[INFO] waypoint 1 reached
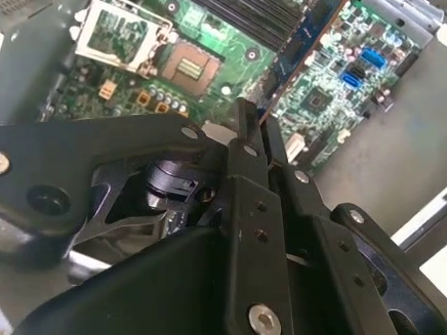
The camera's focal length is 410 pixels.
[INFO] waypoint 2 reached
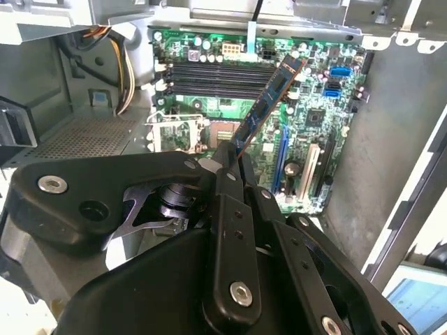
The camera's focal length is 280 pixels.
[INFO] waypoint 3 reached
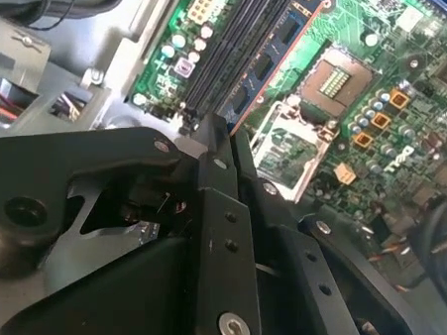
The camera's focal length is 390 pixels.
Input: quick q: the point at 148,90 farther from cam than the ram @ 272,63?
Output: yes
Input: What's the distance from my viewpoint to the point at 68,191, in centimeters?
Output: 7.9 cm
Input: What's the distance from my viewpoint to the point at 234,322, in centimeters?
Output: 6.5 cm
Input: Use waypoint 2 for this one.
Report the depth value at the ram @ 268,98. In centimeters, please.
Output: 15.0 cm
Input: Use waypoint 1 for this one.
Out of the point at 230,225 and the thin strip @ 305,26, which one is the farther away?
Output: the thin strip @ 305,26
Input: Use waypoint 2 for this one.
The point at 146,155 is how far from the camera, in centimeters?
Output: 10.1 cm
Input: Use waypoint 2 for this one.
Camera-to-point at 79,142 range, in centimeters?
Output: 25.9 cm
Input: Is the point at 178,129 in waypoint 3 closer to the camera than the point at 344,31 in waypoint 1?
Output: yes
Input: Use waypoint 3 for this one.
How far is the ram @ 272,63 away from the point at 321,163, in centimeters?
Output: 17.0 cm
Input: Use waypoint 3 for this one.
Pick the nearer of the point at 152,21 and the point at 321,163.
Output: the point at 152,21
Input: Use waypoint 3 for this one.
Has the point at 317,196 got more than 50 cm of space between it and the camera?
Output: no
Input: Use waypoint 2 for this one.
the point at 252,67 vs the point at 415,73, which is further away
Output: the point at 252,67
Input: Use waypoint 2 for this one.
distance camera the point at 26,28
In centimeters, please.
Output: 16.7 cm
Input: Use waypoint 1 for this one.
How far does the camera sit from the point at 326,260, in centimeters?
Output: 8.4 cm
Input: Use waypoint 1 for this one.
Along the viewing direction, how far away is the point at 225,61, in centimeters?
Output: 33.5 cm
